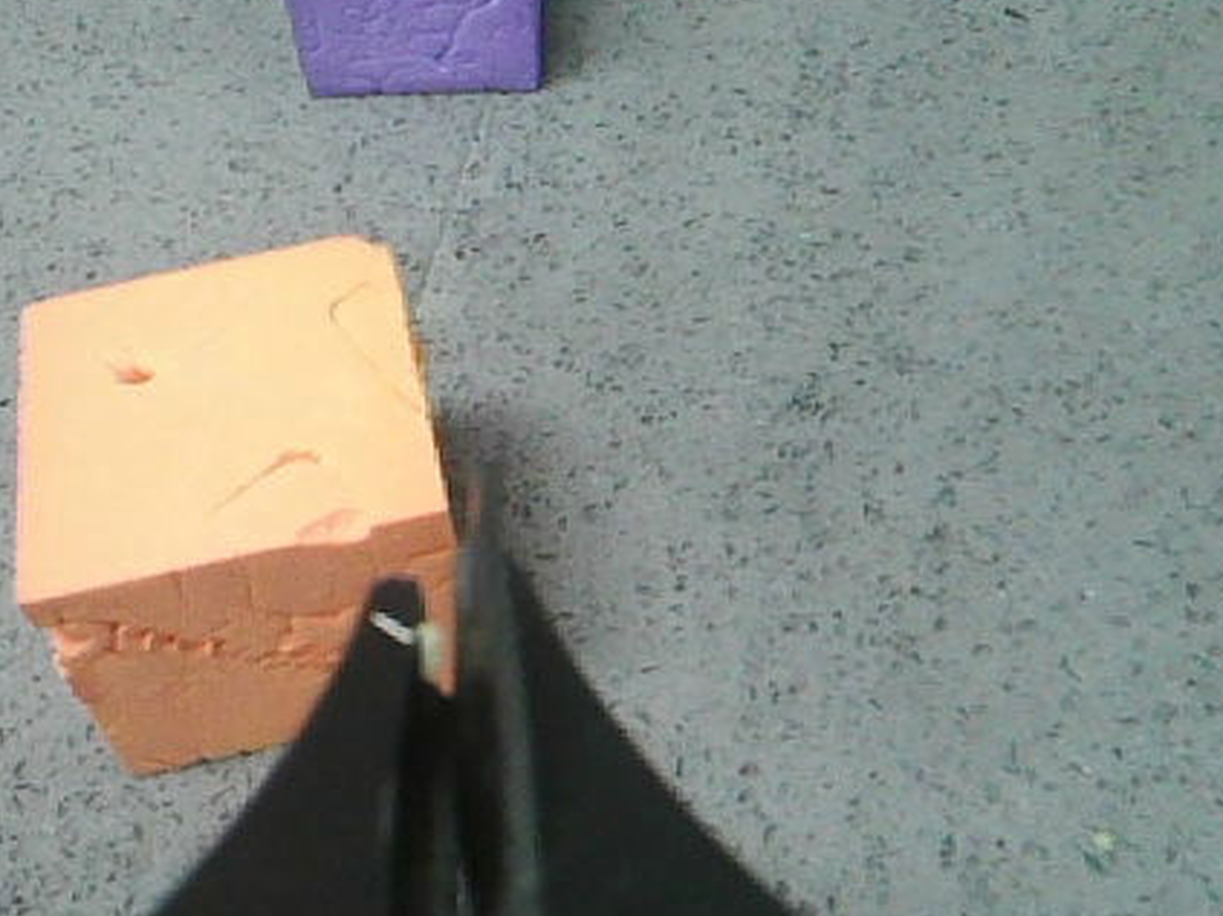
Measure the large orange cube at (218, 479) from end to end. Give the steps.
Real size ≈ 8.2 cm
Edges: (175, 271), (274, 743)
Size in pixels = √((274 - 175)² + (743 - 271)²) = 482 px
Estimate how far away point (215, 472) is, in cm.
21.3
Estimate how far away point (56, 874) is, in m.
0.236
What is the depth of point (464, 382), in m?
0.295
